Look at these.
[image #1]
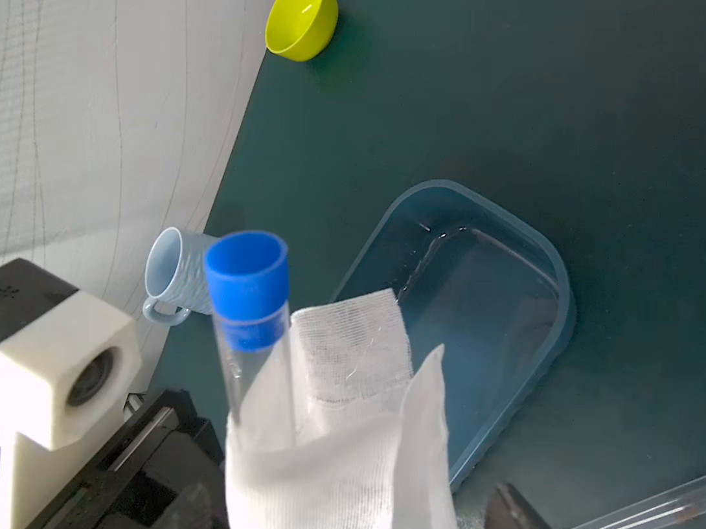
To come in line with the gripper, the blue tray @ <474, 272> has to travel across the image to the left.
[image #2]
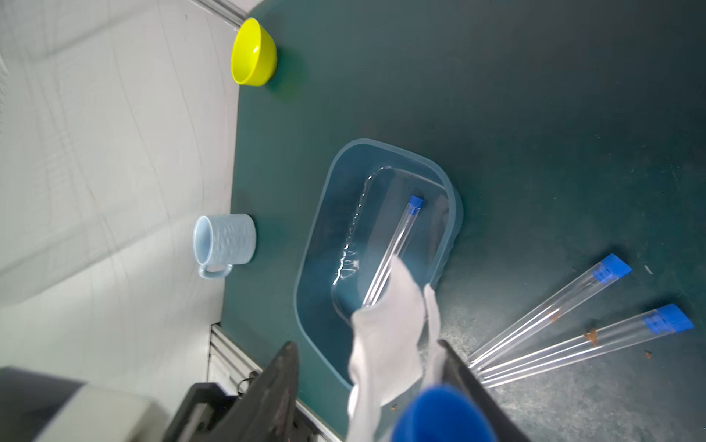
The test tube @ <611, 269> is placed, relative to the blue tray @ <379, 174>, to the right in this shot.
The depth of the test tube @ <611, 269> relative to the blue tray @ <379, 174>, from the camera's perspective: closer.
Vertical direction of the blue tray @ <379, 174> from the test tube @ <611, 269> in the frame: up
